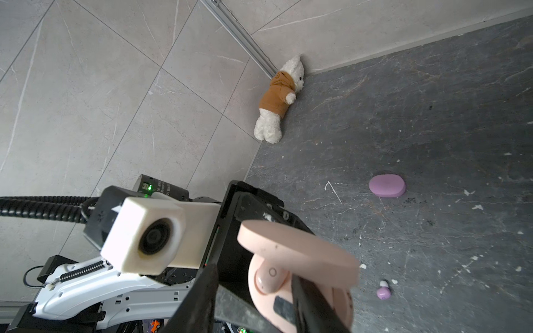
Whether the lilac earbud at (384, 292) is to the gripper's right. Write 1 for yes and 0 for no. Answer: 1
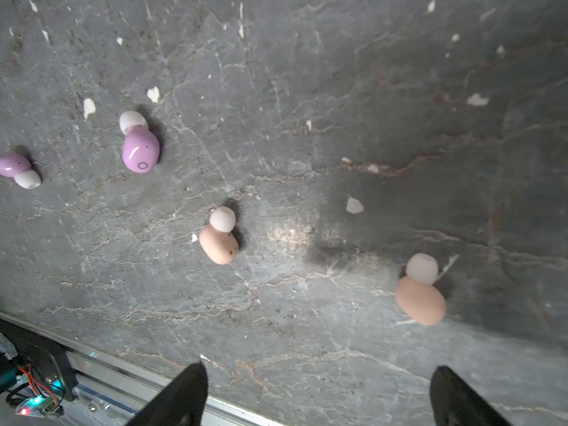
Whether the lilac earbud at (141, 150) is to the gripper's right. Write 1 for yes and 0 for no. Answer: 0
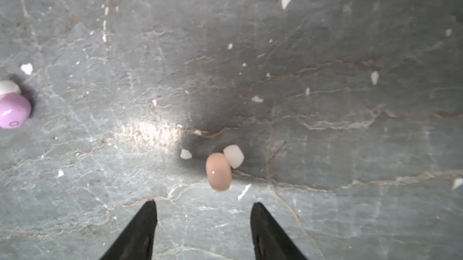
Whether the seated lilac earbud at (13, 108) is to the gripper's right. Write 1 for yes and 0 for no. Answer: 0
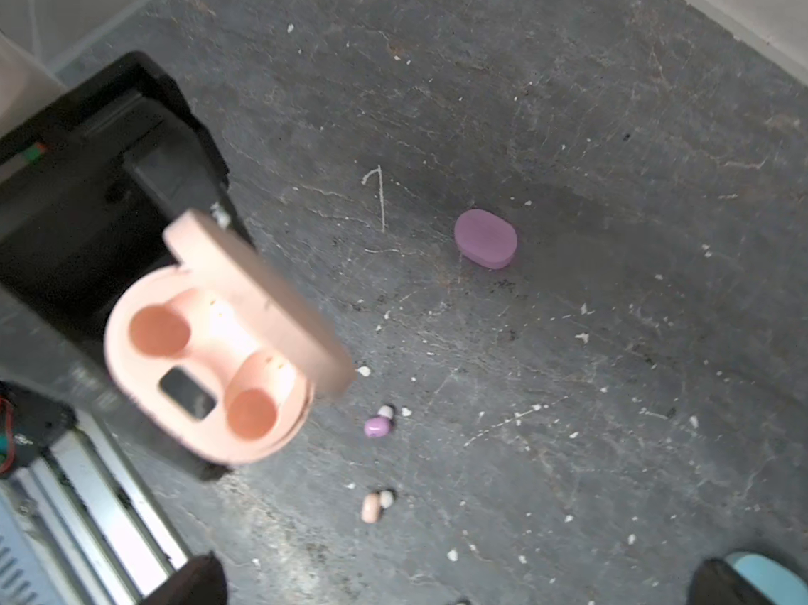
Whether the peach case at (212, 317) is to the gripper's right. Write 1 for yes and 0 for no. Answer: 0
